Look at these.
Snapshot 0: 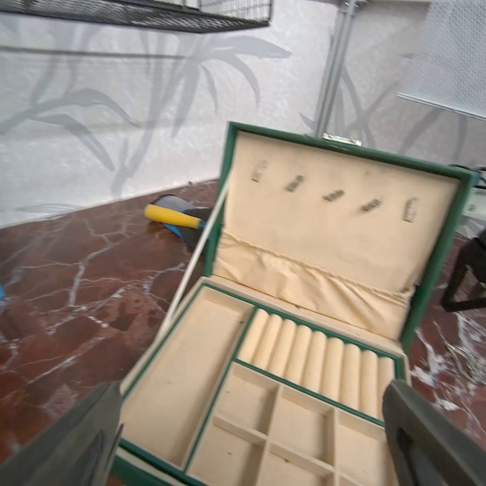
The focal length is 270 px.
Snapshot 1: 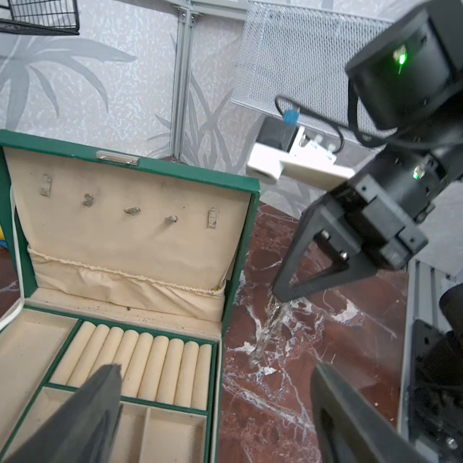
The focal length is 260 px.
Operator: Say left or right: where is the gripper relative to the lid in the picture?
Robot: right
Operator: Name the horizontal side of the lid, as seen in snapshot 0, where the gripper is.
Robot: left
